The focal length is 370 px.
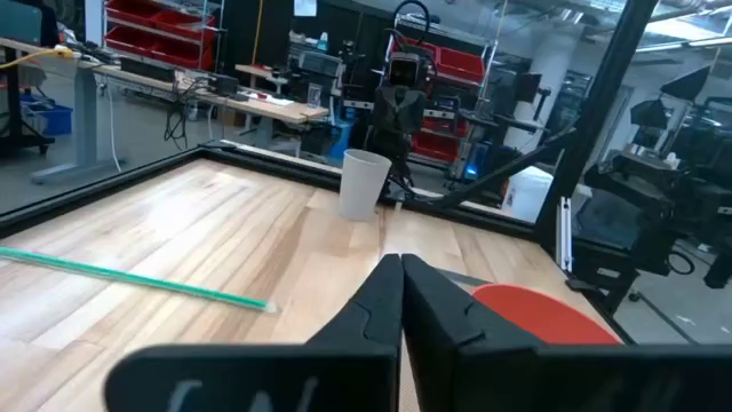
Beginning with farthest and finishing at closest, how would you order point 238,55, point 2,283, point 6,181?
point 238,55
point 6,181
point 2,283

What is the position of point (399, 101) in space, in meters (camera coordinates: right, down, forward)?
(0.048, -0.169, 0.576)

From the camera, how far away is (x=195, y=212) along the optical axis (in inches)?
20.74

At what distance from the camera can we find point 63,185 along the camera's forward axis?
235.1 centimetres

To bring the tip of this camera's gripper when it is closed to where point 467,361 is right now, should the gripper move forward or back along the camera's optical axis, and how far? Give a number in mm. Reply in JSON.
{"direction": "back", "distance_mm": 55}

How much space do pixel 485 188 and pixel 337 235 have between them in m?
0.356

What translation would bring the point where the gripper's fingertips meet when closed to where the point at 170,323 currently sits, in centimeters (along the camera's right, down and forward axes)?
(-18.2, 7.9, 20.9)

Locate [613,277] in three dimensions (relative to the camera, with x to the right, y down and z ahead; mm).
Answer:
(513, 142, 769)

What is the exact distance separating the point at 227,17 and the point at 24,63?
8.201ft

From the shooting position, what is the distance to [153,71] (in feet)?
6.572

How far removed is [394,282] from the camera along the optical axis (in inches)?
3.33

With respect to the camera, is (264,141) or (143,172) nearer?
(143,172)

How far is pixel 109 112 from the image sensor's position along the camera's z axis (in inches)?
115.34

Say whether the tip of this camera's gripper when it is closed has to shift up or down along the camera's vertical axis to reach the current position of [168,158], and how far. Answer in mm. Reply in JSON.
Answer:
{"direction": "up", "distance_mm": 112}

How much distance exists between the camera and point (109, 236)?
41.6cm

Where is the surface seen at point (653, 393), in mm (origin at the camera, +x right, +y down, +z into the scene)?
(28, 18, 36)

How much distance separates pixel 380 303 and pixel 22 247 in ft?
1.479

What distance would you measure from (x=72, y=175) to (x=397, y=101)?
2.742m

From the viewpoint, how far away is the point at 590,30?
150.84 inches

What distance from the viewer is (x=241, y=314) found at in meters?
0.354

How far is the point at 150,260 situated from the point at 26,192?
2.475m

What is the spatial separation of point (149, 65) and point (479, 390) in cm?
244.9

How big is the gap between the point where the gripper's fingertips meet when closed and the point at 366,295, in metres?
0.034

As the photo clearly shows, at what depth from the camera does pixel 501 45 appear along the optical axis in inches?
157.39

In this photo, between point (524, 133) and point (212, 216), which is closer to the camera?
point (212, 216)

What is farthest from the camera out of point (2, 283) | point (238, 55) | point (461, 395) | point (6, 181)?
point (238, 55)

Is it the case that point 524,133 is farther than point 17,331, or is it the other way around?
point 524,133
